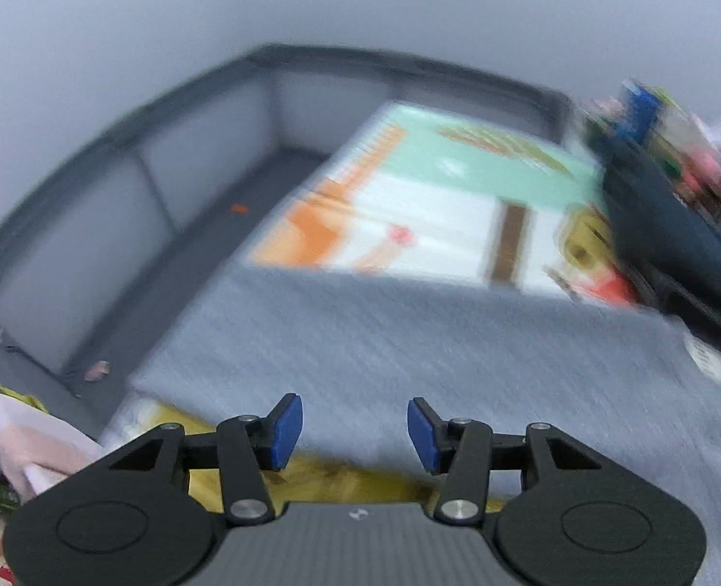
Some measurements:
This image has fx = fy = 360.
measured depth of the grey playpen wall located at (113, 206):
94 cm
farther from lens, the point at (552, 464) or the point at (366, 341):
the point at (366, 341)
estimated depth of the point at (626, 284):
29 cm
